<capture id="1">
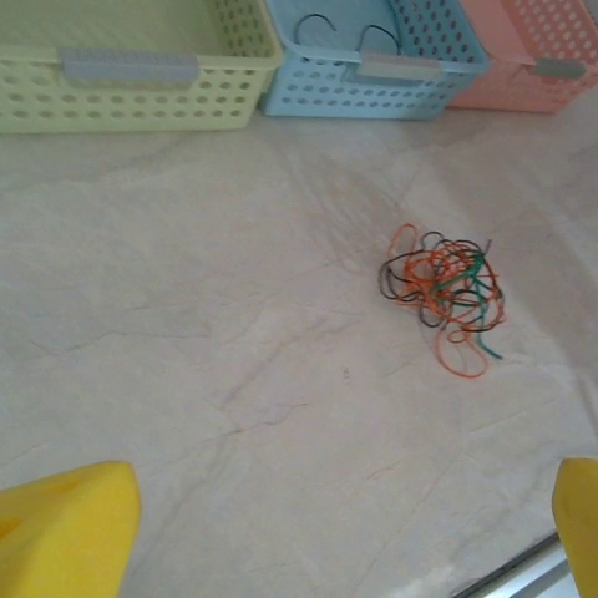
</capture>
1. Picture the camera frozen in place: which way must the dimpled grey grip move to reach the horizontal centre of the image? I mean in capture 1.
right
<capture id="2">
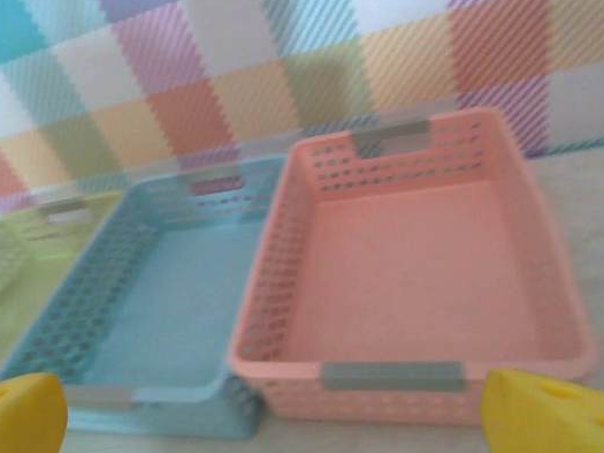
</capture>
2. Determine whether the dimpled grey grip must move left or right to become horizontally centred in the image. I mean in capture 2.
left
